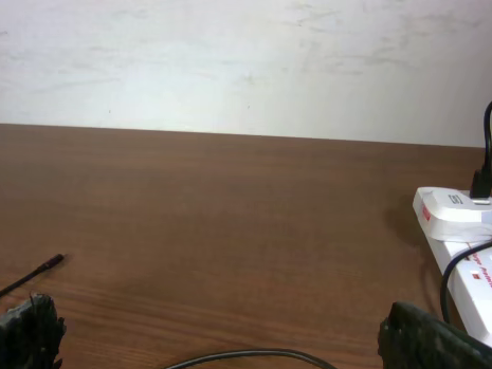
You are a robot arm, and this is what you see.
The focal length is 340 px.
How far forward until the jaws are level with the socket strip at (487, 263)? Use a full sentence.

Along the tool axis, the socket strip at (487, 263) sits beyond the tool tip by 6.9 in.

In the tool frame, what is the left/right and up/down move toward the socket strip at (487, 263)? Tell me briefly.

The gripper should go 9.0 in right and 4.4 in down.

